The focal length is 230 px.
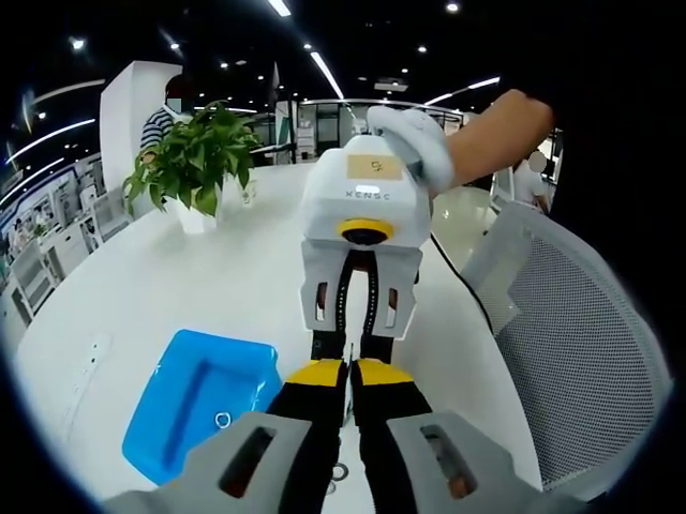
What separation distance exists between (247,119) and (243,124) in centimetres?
3.2

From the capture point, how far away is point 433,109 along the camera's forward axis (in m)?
4.69

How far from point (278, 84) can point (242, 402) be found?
200.1 centimetres

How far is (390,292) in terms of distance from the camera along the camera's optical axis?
15.3cm

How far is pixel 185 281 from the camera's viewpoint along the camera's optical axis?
346 millimetres

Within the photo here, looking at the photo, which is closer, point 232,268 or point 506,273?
point 506,273

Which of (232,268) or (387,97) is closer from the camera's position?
(232,268)

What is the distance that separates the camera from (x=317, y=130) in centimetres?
538.8

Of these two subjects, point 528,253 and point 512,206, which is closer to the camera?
point 528,253

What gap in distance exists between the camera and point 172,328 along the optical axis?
0.811 feet

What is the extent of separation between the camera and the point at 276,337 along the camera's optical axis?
25.8 cm

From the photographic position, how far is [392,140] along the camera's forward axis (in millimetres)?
105

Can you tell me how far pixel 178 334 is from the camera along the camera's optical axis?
181 millimetres

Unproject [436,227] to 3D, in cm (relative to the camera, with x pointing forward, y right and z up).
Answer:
(267.8, 111.7, 38.1)

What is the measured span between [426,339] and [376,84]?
19.351 feet

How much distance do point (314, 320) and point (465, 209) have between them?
3881mm

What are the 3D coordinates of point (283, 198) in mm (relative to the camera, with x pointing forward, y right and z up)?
(767, -229, 212)
